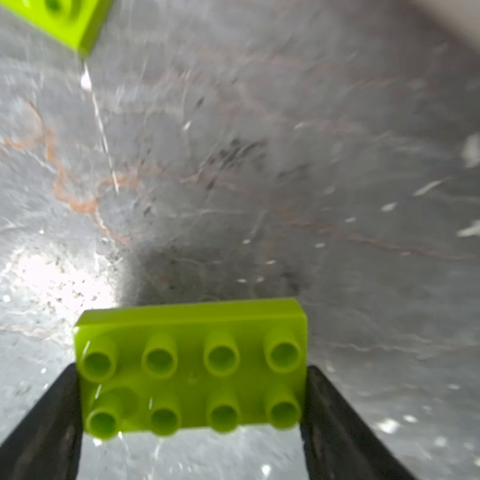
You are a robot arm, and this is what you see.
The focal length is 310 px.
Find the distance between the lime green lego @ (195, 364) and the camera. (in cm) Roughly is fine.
8
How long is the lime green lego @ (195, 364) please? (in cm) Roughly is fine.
6
